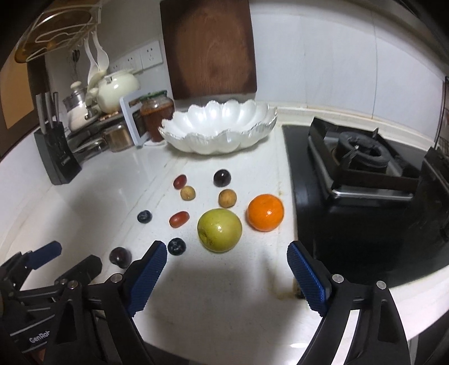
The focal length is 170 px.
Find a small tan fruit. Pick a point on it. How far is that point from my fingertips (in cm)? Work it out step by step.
Where the fingertips would meet: at (228, 240), depth ~ 12.9 cm
Small tan fruit: at (228, 196), depth ~ 23.2 cm
Ahead = object depth - fingertip depth = 23.2 - 12.9 = 10.3 cm
Right of the fingertips ~ 0.0 cm
Down from the fingertips ~ -3.1 cm
Straight-line distance = sqrt(ahead**2 + right**2 + down**2) = sqrt(10.3**2 + 0.0**2 + (-3.1)**2) = 10.8 cm
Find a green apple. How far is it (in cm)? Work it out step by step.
Position in the image: (219, 227)
Opposite edges: (213, 209), (227, 250)
Apparent size = sqrt((227 - 213)**2 + (250 - 209)**2) = 43 px
Physical size ~ 4.6 cm
Distance = focal length * physical size / apparent size = 170 * 4.6 / 43 = 18.2 cm
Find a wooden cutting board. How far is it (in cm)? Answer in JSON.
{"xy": [201, 70], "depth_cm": 41.3}
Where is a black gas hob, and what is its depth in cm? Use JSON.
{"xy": [368, 238], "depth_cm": 16.2}
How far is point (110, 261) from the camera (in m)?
0.176
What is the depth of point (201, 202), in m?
0.260
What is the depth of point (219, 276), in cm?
17.0
